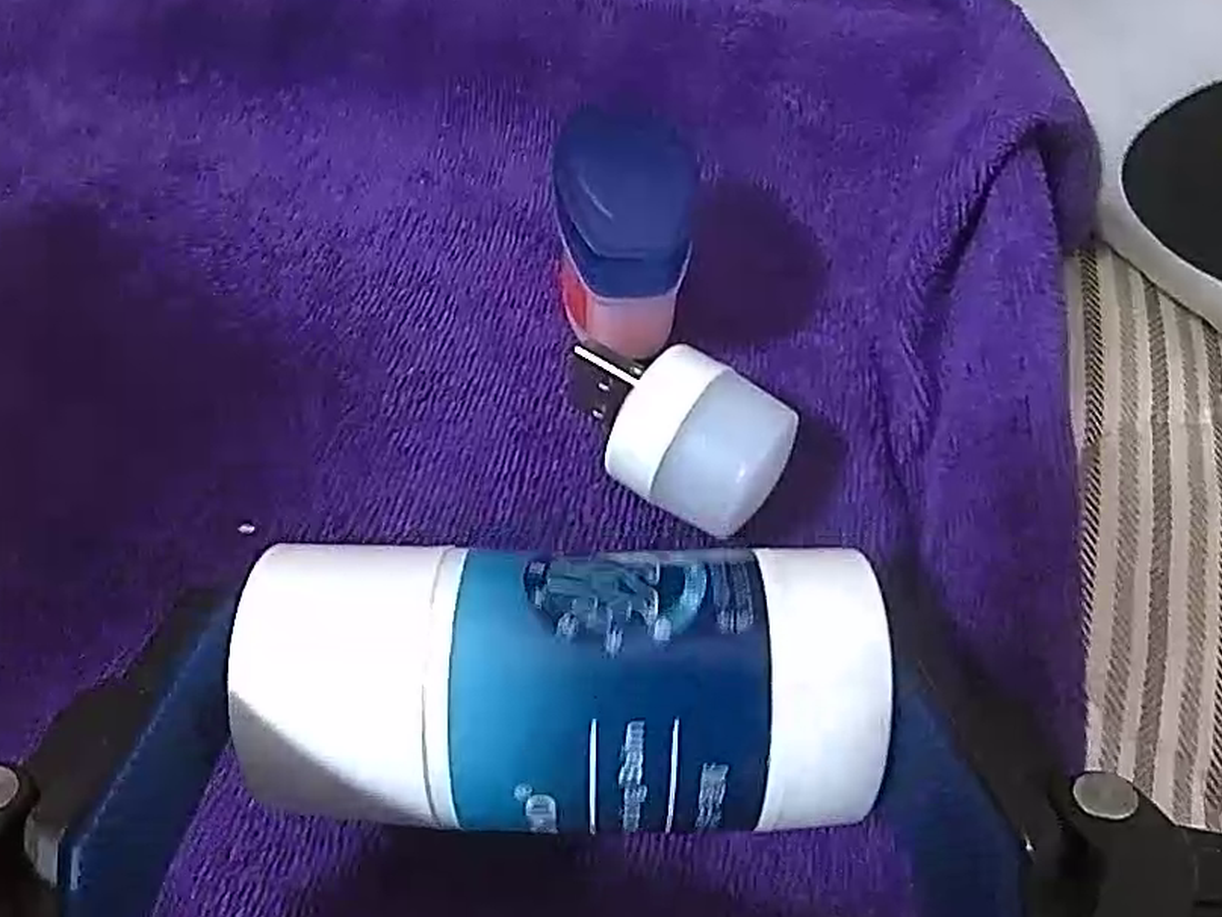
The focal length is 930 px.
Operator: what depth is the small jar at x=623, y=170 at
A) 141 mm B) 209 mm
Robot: A
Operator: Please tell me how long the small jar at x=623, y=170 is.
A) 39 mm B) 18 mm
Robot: A
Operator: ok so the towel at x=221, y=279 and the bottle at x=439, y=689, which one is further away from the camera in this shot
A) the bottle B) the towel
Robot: B
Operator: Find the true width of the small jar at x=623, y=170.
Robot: 20 mm
